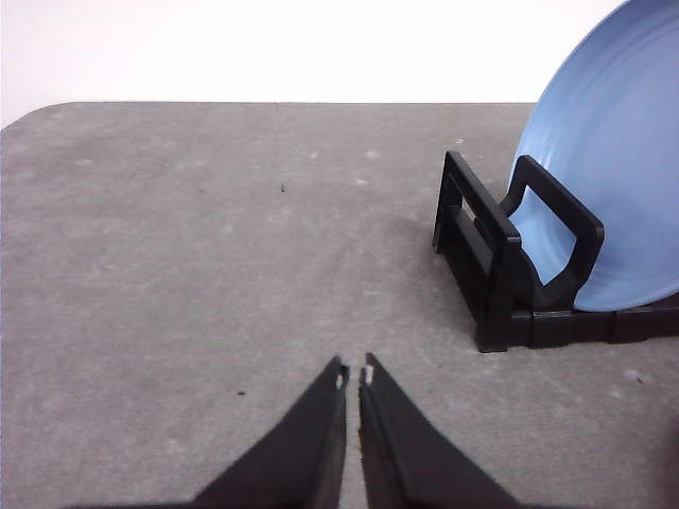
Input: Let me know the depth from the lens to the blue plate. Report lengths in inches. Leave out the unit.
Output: 12.4
